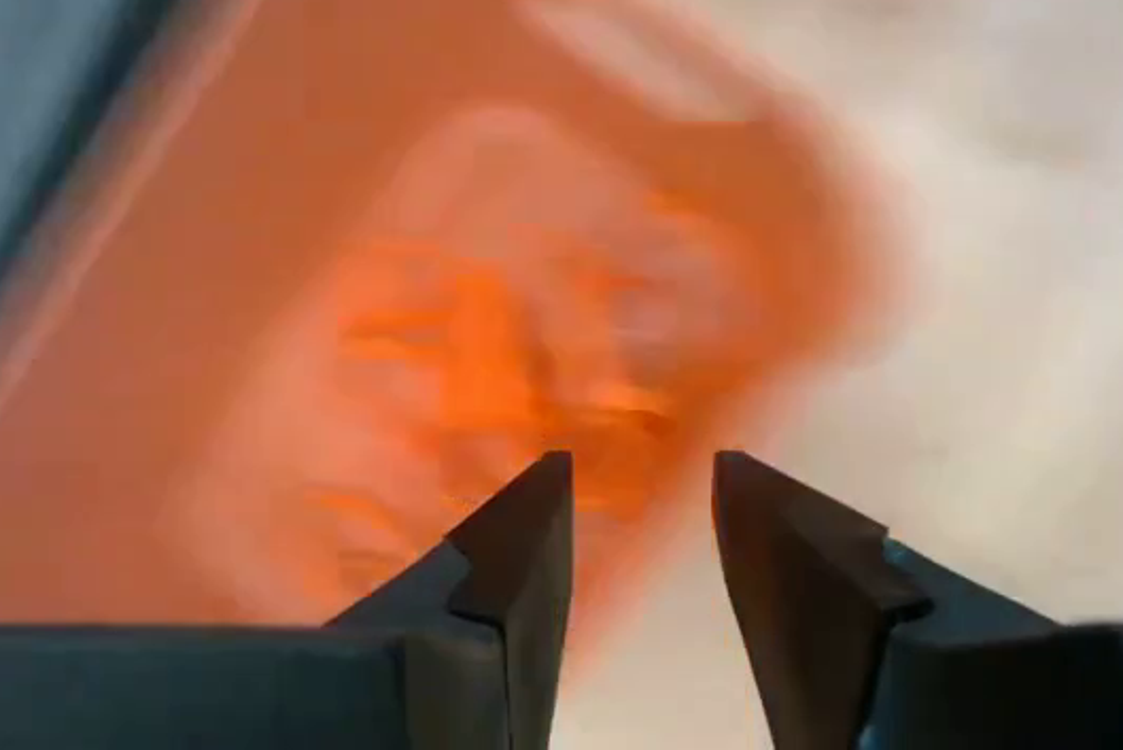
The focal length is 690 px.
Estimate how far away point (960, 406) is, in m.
0.189
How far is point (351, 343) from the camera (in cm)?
21.6
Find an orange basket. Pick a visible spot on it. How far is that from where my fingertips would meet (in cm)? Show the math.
Where the fingertips would meet: pixel (644, 494), depth ≈ 11.0 cm
Orange basket: pixel (455, 232), depth ≈ 21.1 cm
Ahead = object depth − fingertip depth = 21.1 − 11.0 = 10.1 cm
Right of the fingertips ≈ -4.9 cm
Down from the fingertips ≈ -6.3 cm
Total distance = √(ahead² + right² + down²) = √(10.1² + (-4.9)² + (-6.3)²) = 12.9 cm
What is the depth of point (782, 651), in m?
0.081
